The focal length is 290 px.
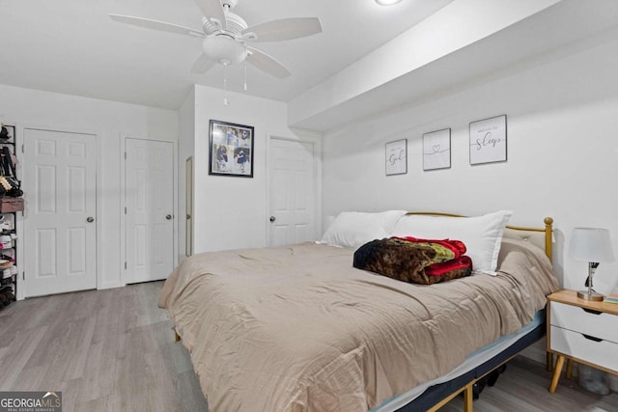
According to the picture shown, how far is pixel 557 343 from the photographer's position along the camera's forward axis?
1.76 metres

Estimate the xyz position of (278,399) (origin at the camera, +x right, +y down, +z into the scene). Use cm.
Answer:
(-9, 56, 85)

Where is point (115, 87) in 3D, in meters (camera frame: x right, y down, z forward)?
(-2.21, -1.36, 3.34)

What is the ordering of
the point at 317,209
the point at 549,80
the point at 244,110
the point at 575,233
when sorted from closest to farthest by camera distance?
the point at 575,233, the point at 549,80, the point at 244,110, the point at 317,209

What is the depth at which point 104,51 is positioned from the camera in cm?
254

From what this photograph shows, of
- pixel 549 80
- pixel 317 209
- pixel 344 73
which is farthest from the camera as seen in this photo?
pixel 317 209

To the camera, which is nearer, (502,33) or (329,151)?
(502,33)

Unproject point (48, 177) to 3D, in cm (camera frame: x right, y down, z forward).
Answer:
(-315, -35, 354)

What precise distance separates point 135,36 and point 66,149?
2199 mm

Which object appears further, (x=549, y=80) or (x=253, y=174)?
(x=253, y=174)

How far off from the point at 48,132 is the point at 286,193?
295cm

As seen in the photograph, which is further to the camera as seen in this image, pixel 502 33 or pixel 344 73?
pixel 344 73

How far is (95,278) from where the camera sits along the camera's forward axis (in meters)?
3.80

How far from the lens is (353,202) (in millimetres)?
3635

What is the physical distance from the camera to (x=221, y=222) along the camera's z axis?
11.1ft

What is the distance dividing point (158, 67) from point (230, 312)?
2.64m

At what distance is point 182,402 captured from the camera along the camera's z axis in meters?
1.68

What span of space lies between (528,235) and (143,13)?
312 cm

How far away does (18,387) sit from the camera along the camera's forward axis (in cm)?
178

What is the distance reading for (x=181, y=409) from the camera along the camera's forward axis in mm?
1621

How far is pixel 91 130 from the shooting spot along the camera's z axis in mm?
3727

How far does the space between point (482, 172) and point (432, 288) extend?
4.49ft

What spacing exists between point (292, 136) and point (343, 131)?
2.25 ft
